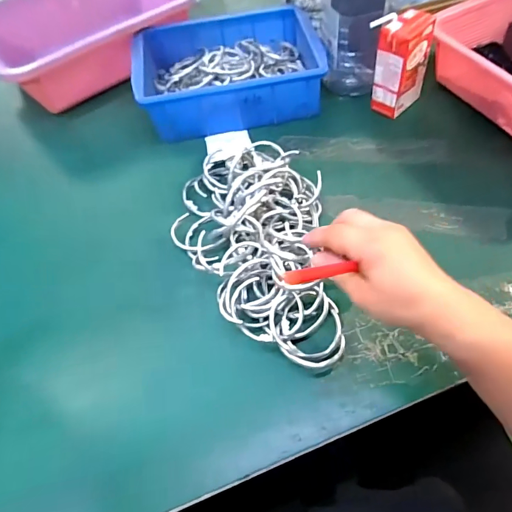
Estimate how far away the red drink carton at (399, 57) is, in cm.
49.6
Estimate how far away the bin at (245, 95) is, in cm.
53.7
